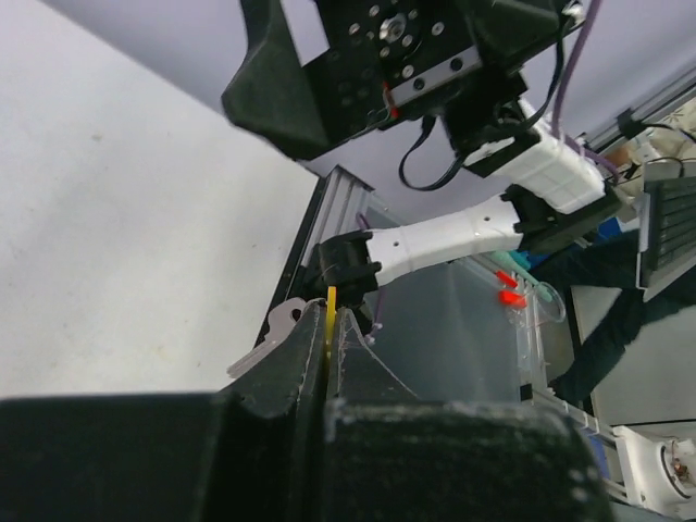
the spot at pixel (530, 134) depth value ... 34.4 centimetres.
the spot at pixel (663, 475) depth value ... 81.6 centimetres.
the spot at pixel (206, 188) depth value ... 65.3 centimetres.
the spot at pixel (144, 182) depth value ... 59.9 centimetres.
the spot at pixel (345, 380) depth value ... 8.3 centimetres.
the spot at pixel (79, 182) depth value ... 54.8 centimetres.
